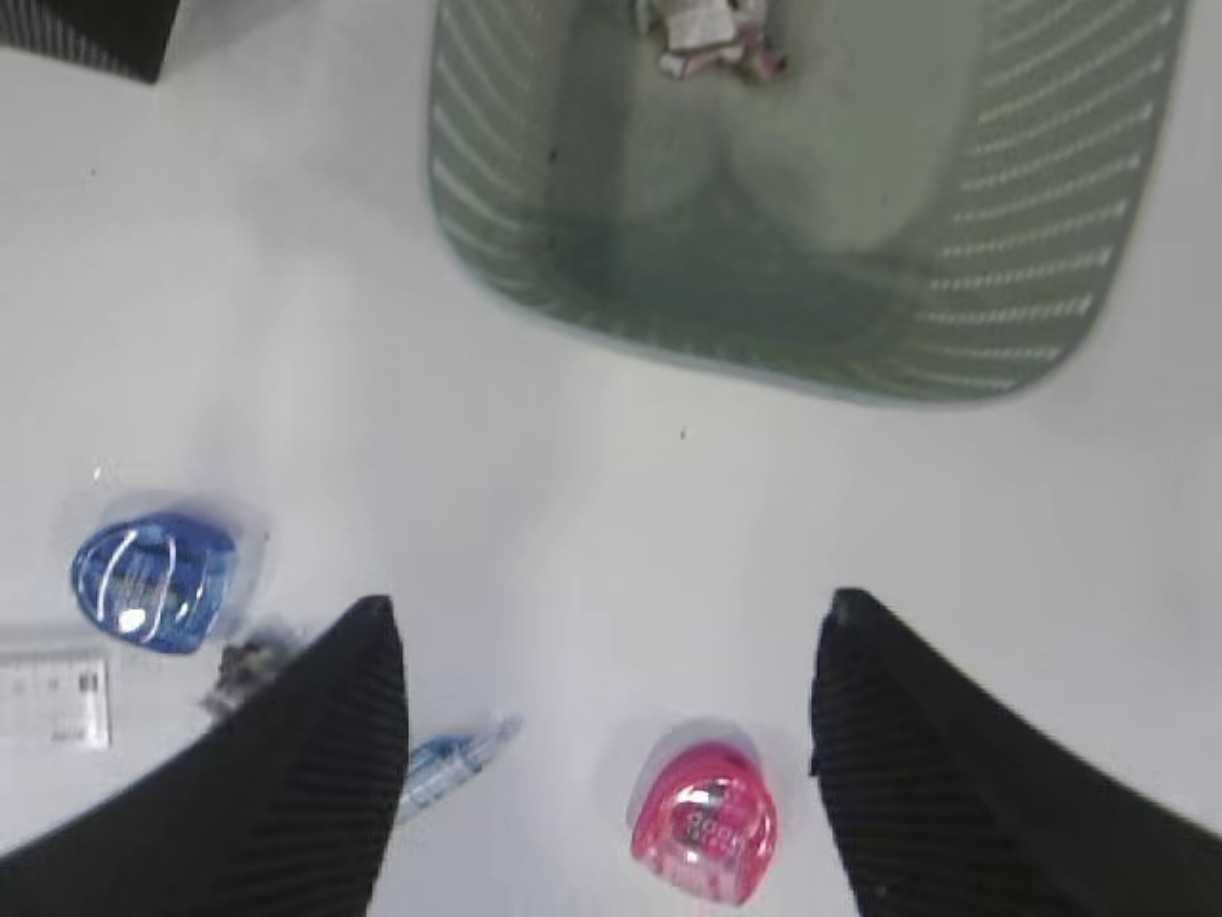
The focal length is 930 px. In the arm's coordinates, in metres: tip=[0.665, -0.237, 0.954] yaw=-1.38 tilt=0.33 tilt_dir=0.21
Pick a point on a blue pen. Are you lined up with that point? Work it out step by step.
Blue pen: at (443, 763)
Spot straight below the gripper: (598, 457)
Offset right in the picture ~ -0.045 m
Offset up in the picture ~ -0.087 m
Picture right, in the arm's axes = (cos(yaw), sin(yaw)) = (cos(-1.38), sin(-1.38)) = (0.190, -0.982)
Picture up, in the arm's axes = (-sin(yaw), cos(yaw)) = (0.982, 0.190)
Move = offset right * picture right + offset up * picture up = -0.045 * (0.190, -0.982) + (-0.087) * (0.982, 0.190) = (-0.094, 0.028) m
Target = tip + move = (0.665, -0.237) + (-0.094, 0.028) = (0.571, -0.209) m
Distance to move = sqrt((-0.094)**2 + 0.028**2) = 0.098 m
Lined up (within 0.02 m)? 0.098 >= 0.02, so no
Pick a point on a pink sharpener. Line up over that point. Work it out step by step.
Pink sharpener: at (707, 822)
Spot straight below the gripper: (598, 457)
Offset right in the picture ~ 0.030 m
Offset up in the picture ~ -0.101 m
Picture right, in the arm's axes = (cos(yaw), sin(yaw)) = (cos(-1.38), sin(-1.38)) = (0.190, -0.982)
Picture up, in the arm's axes = (-sin(yaw), cos(yaw)) = (0.982, 0.190)
Move = offset right * picture right + offset up * picture up = 0.030 * (0.190, -0.982) + (-0.101) * (0.982, 0.190) = (-0.093, -0.049) m
Target = tip + move = (0.665, -0.237) + (-0.093, -0.049) = (0.572, -0.286) m
Distance to move = sqrt((-0.093)**2 + (-0.049)**2) = 0.105 m
Lined up already (within 0.02 m)? 0.105 >= 0.02, so no
